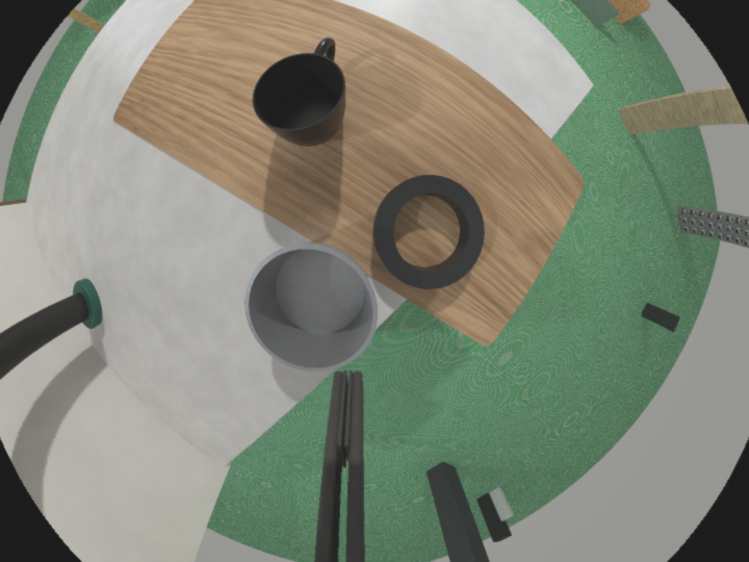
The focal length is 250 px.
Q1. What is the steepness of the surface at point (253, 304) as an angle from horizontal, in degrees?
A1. 84

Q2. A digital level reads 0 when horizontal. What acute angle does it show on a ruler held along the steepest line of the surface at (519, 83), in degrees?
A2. 0

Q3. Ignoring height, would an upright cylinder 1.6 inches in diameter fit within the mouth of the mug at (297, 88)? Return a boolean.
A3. true

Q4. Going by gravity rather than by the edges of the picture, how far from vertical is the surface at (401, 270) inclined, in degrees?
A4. 90

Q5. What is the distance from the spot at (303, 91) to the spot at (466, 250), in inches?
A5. 9.4

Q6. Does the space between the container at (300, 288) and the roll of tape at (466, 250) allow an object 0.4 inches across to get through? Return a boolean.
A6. true

